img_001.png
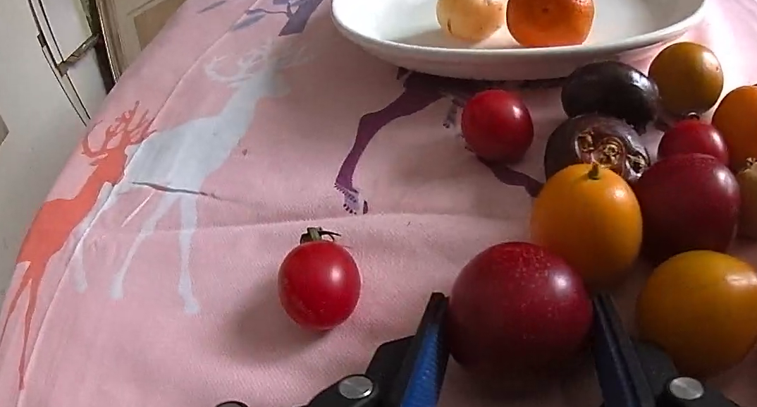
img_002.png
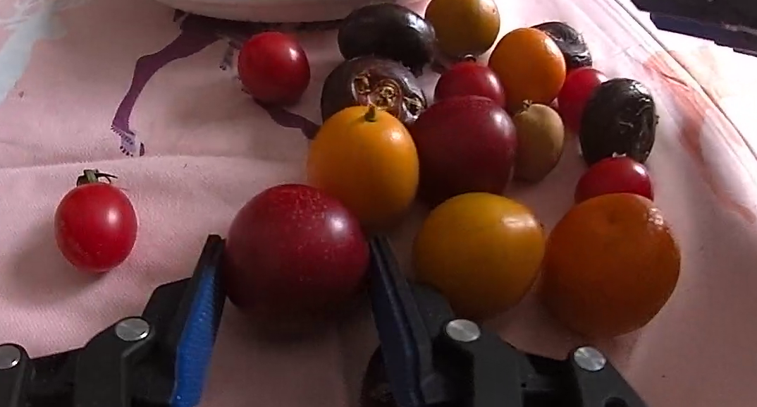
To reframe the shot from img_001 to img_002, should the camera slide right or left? right
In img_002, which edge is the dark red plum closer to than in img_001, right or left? left
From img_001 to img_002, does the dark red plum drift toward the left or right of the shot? left
